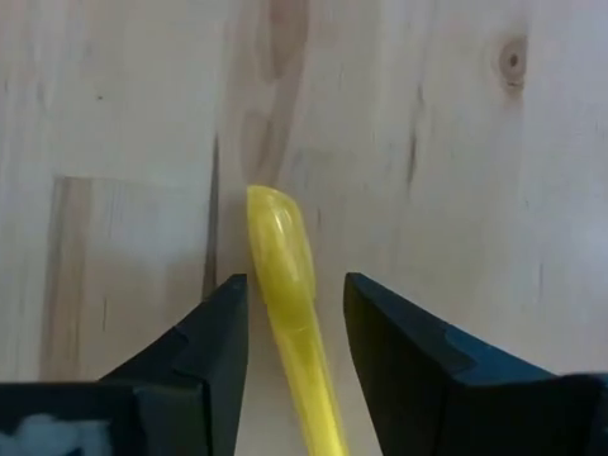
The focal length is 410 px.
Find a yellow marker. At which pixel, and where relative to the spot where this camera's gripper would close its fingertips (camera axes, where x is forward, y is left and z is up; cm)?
(286, 285), offset (0.1, 0.5, 0.2)

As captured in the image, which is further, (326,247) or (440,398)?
(326,247)

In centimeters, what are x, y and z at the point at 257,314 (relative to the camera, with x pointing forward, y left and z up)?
(11.5, 1.3, -2.4)

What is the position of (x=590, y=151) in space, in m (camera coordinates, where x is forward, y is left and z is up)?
(0.128, -0.084, 0.023)

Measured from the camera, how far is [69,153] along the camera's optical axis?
10.8 cm

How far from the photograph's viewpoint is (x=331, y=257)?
11.9 centimetres

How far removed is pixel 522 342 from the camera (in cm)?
12.7

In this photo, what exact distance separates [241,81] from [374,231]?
0.186ft

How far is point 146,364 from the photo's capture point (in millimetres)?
59

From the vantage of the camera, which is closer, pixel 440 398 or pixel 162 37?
pixel 440 398

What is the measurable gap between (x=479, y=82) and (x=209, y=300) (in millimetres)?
99

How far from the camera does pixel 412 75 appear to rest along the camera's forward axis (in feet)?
0.396

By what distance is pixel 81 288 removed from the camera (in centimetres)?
11.0

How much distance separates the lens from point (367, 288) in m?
0.097

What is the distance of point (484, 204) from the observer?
0.124 meters

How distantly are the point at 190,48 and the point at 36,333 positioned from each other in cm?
9.1

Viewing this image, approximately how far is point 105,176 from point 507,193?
115 mm

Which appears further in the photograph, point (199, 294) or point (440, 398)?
point (199, 294)
